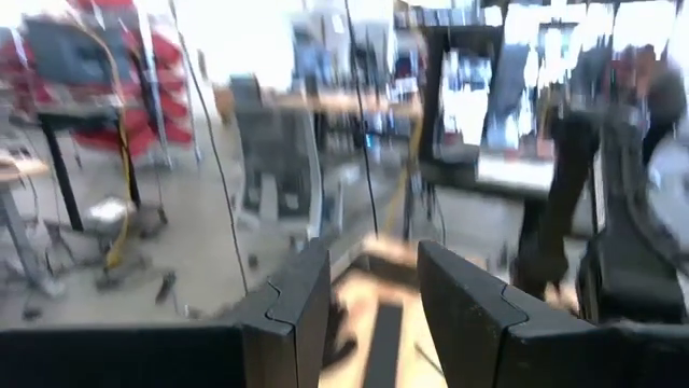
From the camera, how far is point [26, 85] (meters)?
Roughly 2.27 metres from the viewpoint.
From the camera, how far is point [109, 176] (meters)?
Roughly 3.56 metres from the viewpoint.
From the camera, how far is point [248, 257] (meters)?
Roughly 2.40 metres from the viewpoint.
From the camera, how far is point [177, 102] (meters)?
Roughly 3.85 metres from the viewpoint.
